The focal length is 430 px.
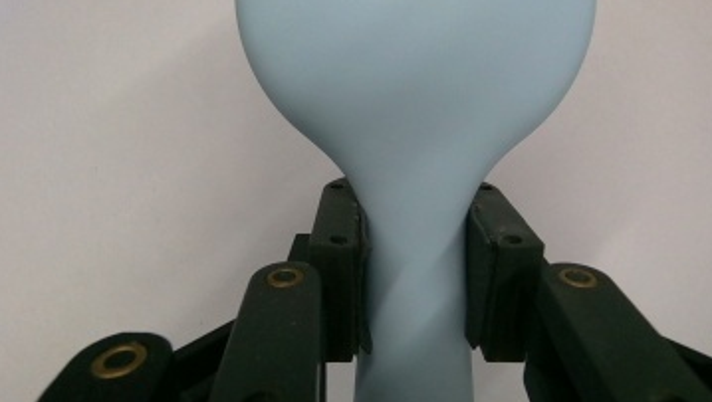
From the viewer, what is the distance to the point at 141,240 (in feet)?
0.58

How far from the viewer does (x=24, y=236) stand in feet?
0.59

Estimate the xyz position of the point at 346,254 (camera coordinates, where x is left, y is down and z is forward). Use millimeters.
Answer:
(2, 9, 75)

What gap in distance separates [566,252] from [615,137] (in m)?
0.06

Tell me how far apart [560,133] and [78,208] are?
0.21 metres

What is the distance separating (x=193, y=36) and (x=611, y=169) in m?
0.20

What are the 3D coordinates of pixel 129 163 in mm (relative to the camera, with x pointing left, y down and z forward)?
(96, -16, 189)

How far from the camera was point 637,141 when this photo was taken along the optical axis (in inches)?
7.31

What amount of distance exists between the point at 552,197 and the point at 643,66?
3.38 inches

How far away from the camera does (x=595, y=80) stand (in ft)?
0.65

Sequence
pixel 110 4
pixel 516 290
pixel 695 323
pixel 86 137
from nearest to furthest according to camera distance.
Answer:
pixel 516 290 < pixel 695 323 < pixel 86 137 < pixel 110 4

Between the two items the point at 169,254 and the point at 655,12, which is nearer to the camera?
the point at 169,254

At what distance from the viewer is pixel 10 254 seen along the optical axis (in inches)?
6.94

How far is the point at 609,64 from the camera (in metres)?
0.20

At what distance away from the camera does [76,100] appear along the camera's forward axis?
0.20m

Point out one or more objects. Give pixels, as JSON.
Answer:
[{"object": "hairbrush", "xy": [415, 96]}]

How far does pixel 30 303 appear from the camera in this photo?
169mm

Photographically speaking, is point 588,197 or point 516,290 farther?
point 588,197
